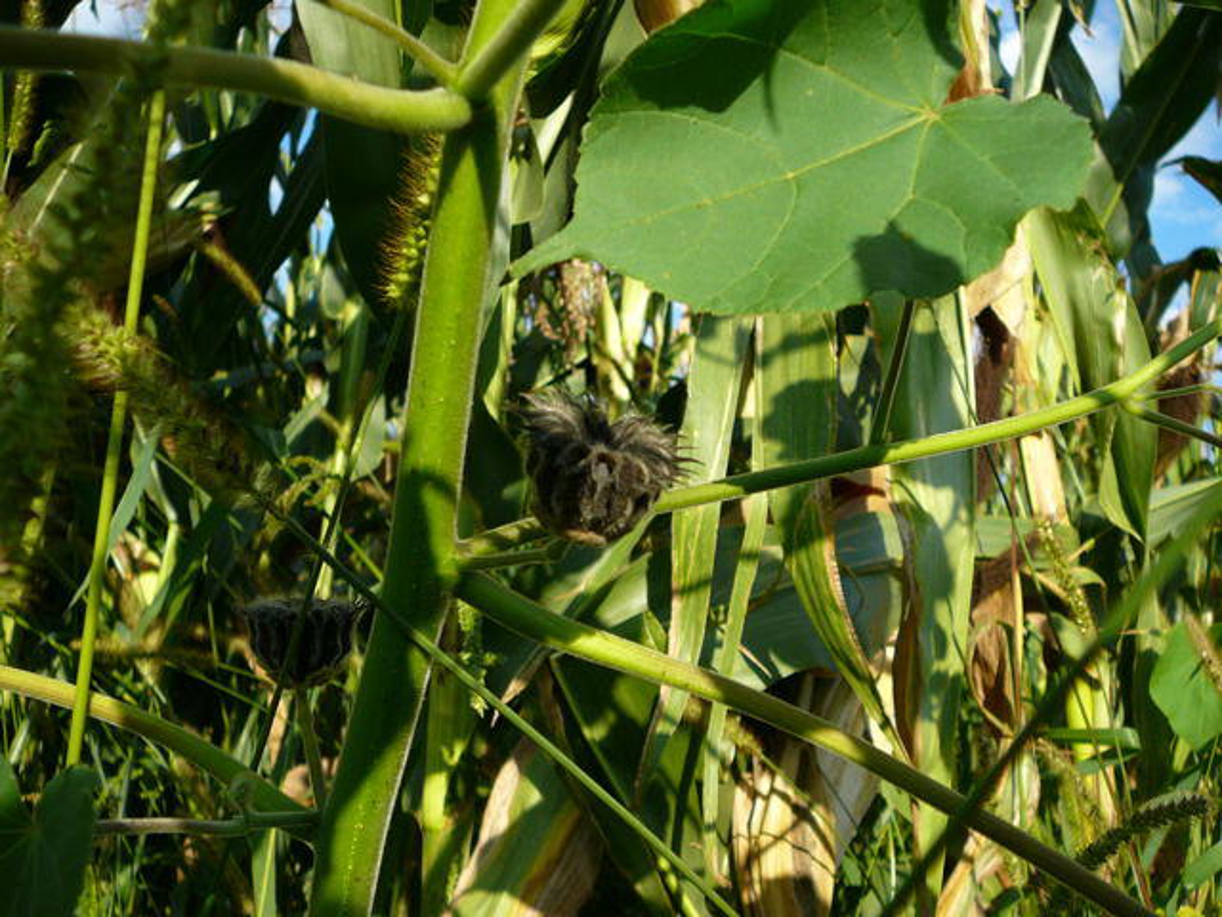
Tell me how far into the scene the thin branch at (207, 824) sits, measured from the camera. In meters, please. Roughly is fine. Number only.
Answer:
0.31
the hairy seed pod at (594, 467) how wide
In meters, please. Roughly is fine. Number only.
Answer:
0.02
